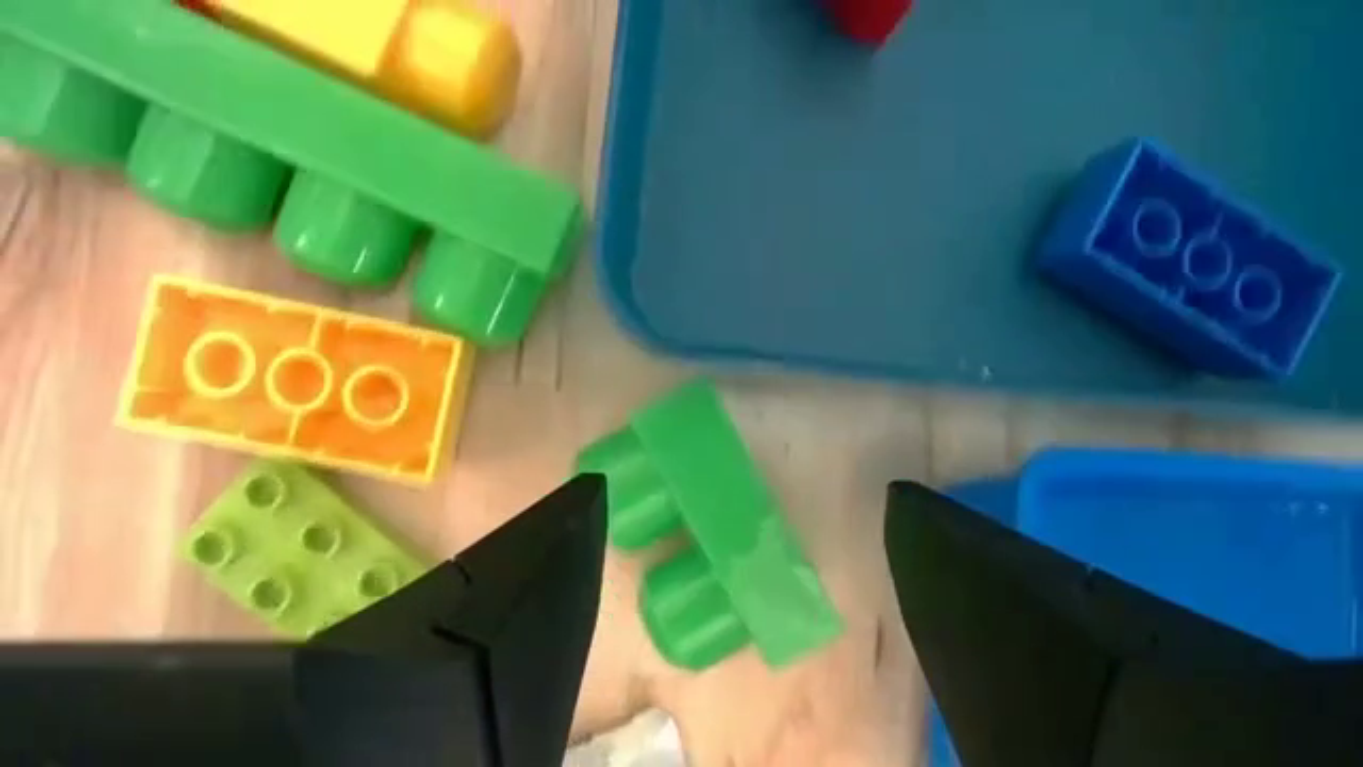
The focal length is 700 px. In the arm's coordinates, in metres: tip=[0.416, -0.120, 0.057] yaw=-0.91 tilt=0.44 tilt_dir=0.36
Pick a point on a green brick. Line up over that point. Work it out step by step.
Green brick: at (714, 523)
Going straight down, the gripper lands at: (703, 485)
Gap right in the picture ≈ 0.002 m
Gap up in the picture ≈ -0.008 m
Picture right, in the arm's axes = (cos(yaw), sin(yaw)) = (cos(-0.91), sin(-0.91)) = (0.614, -0.790)
Picture up, in the arm's axes = (-sin(yaw), cos(yaw)) = (0.790, 0.614)
Move = gap right * picture right + gap up * picture up = 0.002 * (0.614, -0.790) + (-0.008) * (0.790, 0.614) = (-0.005, -0.006) m
New position = tip + move = (0.416, -0.120) + (-0.005, -0.006) = (0.411, -0.126) m
Distance to move = sqrt((-0.005)^2 + (-0.006)^2) = 0.008 m
Lined up already (within 0.02 m)? 0.008 < 0.02, so yes
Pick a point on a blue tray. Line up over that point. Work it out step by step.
Blue tray: at (935, 235)
Going straight down, the gripper lands at: (703, 485)
Gap right in the picture ≈ 0.067 m
Gap up in the picture ≈ 0.065 m
Picture right, in the arm's axes = (cos(yaw), sin(yaw)) = (cos(-0.91), sin(-0.91)) = (0.614, -0.790)
Picture up, in the arm's axes = (-sin(yaw), cos(yaw)) = (0.790, 0.614)
Move = gap right * picture right + gap up * picture up = 0.067 * (0.614, -0.790) + 0.065 * (0.790, 0.614) = (0.092, -0.013) m
New position = tip + move = (0.416, -0.120) + (0.092, -0.013) = (0.508, -0.133) m
Distance to move = sqrt(0.092^2 + (-0.013)^2) = 0.093 m
Lined up already (within 0.02 m)? 0.093 >= 0.02, so no
